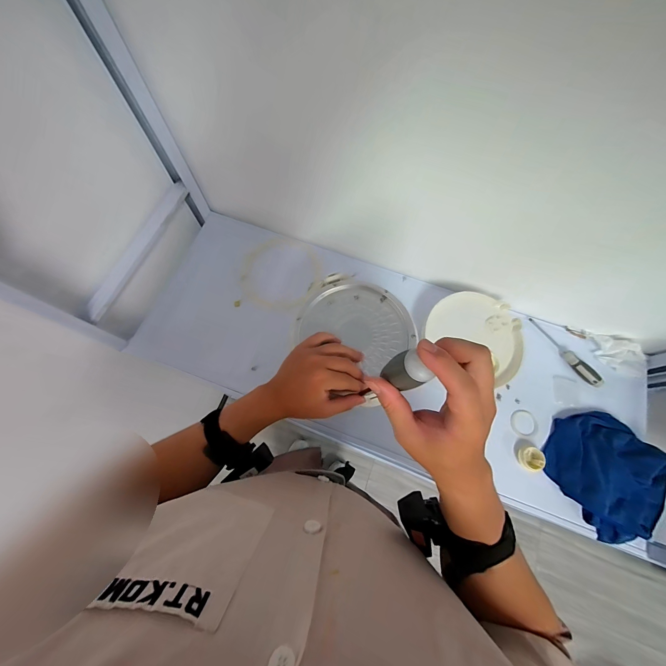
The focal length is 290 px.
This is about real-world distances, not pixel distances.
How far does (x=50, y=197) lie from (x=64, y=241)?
7.4 cm

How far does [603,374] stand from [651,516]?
27.0 centimetres

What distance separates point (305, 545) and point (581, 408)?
0.68 metres

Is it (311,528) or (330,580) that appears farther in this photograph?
(311,528)

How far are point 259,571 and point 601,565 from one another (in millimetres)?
2049

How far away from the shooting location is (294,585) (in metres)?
0.21

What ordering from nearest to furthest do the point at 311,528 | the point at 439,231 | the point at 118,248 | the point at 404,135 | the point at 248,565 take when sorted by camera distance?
the point at 248,565 < the point at 311,528 < the point at 118,248 < the point at 404,135 < the point at 439,231

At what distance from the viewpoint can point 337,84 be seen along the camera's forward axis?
61.0 centimetres

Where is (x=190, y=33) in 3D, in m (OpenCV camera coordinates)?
(-0.226, -0.476, 0.467)

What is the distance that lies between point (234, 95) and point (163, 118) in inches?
5.40

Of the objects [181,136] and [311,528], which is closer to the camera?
[311,528]

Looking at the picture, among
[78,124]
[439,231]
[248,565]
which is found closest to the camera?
[248,565]

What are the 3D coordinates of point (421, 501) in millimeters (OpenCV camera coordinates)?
(98, 188, 327)

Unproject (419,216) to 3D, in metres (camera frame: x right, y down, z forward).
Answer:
(0.228, -0.308, 0.774)

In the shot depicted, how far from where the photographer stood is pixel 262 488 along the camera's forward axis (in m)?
0.33

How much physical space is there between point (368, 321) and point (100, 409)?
1.496 feet

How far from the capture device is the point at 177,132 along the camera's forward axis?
0.57 metres

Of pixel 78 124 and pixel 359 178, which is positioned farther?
pixel 359 178

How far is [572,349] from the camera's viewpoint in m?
0.67

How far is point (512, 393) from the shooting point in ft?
2.08

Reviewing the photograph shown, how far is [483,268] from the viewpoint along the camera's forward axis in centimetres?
77.3

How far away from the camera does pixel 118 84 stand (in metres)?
0.48

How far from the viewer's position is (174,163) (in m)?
0.62
